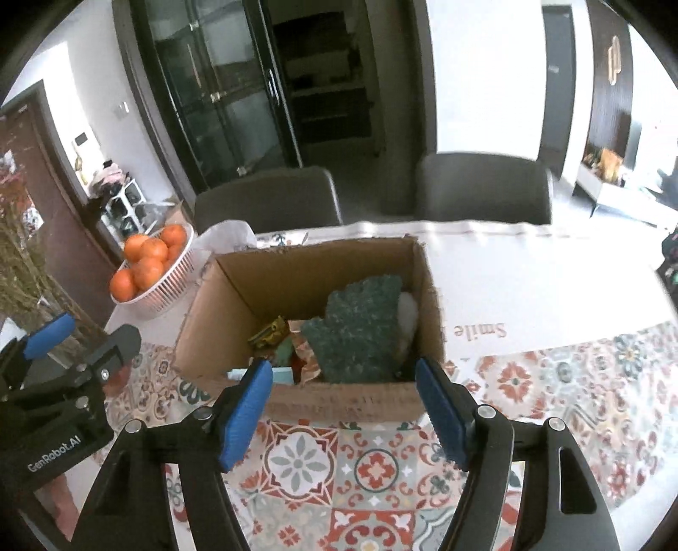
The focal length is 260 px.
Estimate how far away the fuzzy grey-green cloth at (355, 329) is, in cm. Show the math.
Actual size ≈ 9.8 cm
Opposite edges: (301, 329), (398, 329)
Size in pixels = 398 − 301 = 97 px
Depth = focal length × actual size ÷ size in pixels = 260 × 9.8 ÷ 97 = 26.3 cm
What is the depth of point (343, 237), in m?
0.505
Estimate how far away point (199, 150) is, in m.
1.250
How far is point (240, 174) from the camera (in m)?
1.402
